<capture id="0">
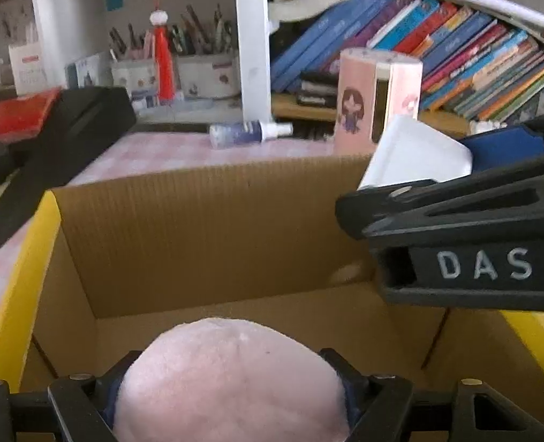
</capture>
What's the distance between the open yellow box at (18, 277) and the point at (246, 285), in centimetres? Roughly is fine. Around 17 cm.
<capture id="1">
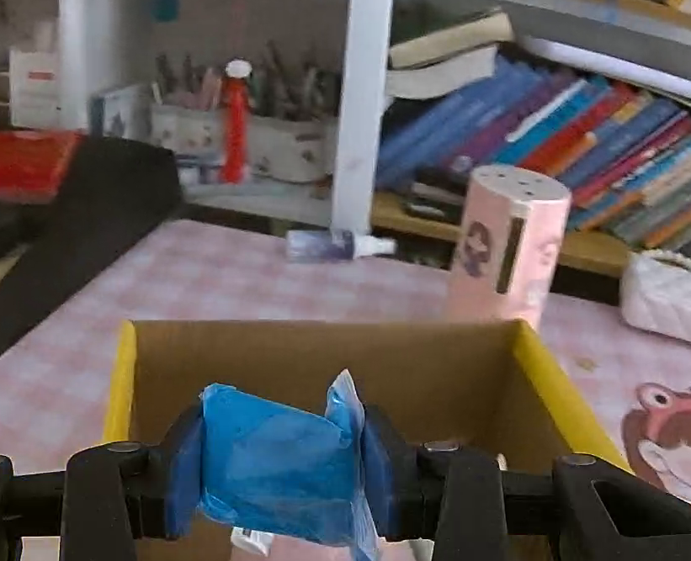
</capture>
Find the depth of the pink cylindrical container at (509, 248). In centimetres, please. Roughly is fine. Around 45 cm.
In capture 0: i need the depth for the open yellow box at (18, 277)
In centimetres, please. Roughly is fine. Around 15 cm.
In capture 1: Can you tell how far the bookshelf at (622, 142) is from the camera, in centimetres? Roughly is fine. Around 66 cm.
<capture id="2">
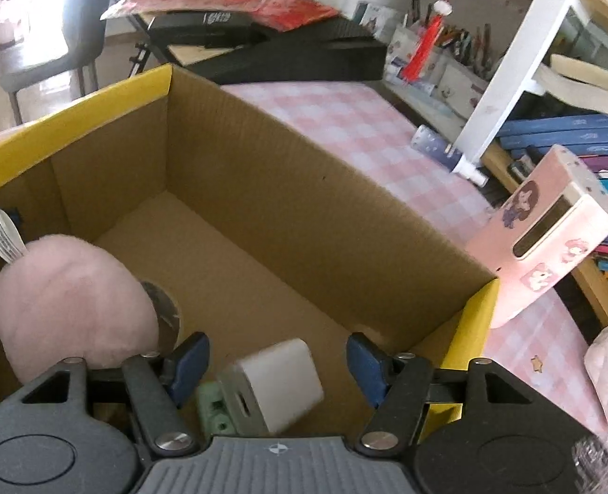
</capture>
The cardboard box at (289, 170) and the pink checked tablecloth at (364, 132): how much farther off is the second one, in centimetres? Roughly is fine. Around 24 cm.
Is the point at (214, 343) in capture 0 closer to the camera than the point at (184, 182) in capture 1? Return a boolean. True
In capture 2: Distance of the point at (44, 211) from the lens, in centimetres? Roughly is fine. Around 17 cm.
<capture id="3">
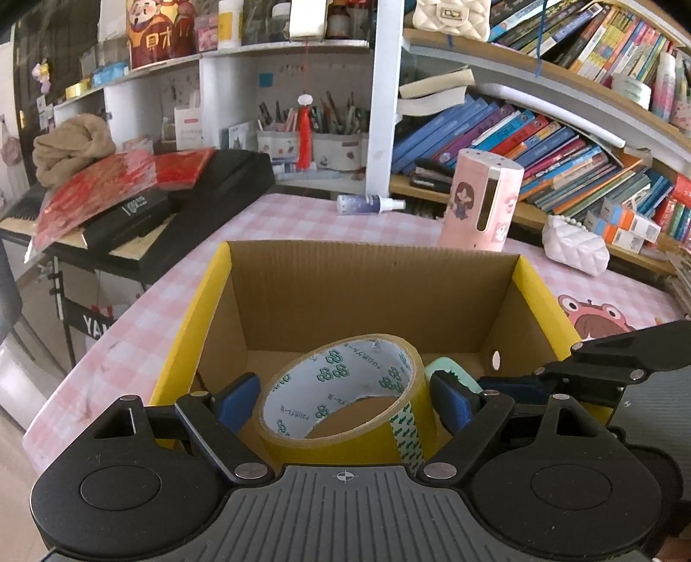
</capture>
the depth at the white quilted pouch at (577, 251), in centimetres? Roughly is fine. Around 42 cm.
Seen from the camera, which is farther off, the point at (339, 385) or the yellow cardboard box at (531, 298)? The yellow cardboard box at (531, 298).
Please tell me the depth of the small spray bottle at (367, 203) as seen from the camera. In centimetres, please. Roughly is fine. Around 52 cm.
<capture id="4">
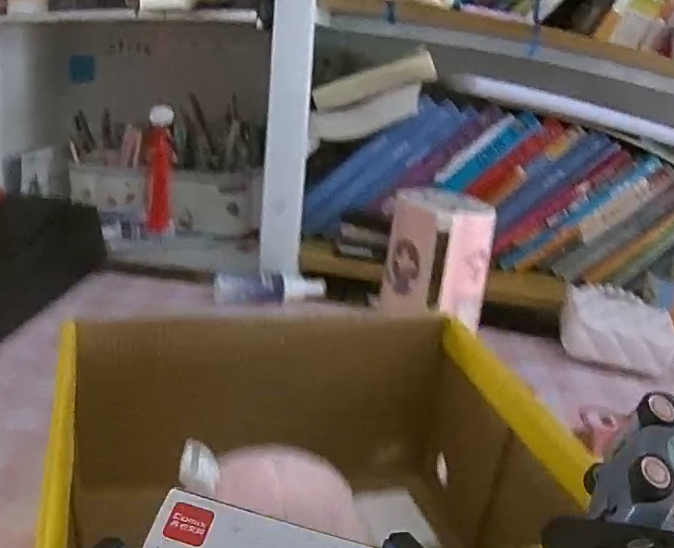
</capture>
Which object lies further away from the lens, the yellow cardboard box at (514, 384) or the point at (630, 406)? The point at (630, 406).
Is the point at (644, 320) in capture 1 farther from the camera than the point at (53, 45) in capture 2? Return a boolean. False
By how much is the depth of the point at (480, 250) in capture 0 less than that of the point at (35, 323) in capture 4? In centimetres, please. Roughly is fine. 55 cm.
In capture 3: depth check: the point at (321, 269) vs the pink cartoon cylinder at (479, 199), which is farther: The pink cartoon cylinder at (479, 199).
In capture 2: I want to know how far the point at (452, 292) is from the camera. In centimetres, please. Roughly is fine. Around 17 cm.
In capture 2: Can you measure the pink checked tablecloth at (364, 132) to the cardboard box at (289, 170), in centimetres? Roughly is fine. Around 27 cm.
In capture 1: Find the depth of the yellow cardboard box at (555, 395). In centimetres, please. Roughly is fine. Around 33 cm.
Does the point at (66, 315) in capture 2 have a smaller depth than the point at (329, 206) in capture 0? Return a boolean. True
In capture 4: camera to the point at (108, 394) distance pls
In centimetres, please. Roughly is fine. Around 38 cm.
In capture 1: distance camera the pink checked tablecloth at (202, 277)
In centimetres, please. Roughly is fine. Around 61 cm.
